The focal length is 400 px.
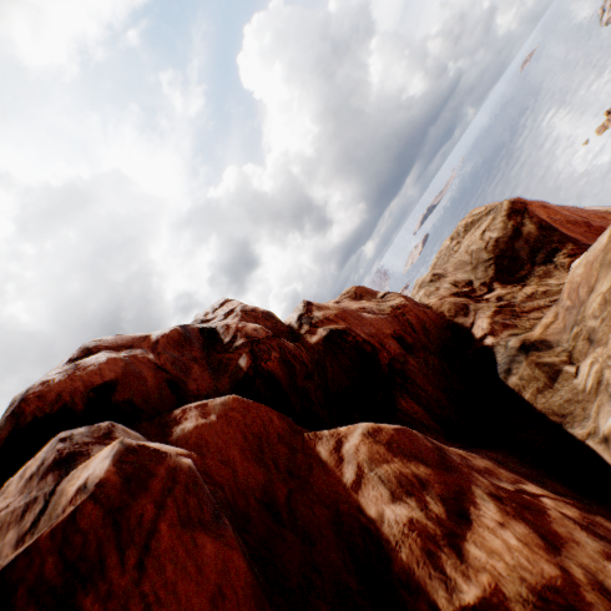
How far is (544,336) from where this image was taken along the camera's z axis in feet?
38.5

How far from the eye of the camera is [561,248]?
1641cm

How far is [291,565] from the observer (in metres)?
5.48

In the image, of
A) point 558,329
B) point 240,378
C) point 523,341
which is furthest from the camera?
point 523,341

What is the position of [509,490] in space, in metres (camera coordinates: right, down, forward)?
(3.46, 3.16, 6.59)

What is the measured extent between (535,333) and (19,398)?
1335cm

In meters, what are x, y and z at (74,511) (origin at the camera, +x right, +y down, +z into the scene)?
(-2.11, 1.89, 3.55)

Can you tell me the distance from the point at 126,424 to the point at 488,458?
7473 millimetres

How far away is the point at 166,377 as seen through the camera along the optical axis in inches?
351

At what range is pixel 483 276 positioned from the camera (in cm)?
1881

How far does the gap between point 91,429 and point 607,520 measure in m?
8.55

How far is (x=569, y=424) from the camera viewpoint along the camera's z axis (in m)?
9.25

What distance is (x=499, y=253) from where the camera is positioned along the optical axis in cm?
1838

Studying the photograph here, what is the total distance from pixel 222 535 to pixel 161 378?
5.15m

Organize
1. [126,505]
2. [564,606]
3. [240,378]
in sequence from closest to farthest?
[126,505] < [564,606] < [240,378]

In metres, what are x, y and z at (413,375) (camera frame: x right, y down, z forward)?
(3.38, 2.25, 12.40)

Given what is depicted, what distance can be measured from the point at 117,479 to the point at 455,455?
246 inches

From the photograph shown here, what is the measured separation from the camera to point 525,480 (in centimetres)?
756

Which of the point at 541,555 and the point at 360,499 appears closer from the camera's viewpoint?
the point at 541,555

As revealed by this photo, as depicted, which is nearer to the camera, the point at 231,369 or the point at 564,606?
the point at 564,606

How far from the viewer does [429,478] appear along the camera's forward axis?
6.39m

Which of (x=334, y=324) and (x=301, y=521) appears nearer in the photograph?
(x=301, y=521)

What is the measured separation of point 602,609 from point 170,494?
193 inches
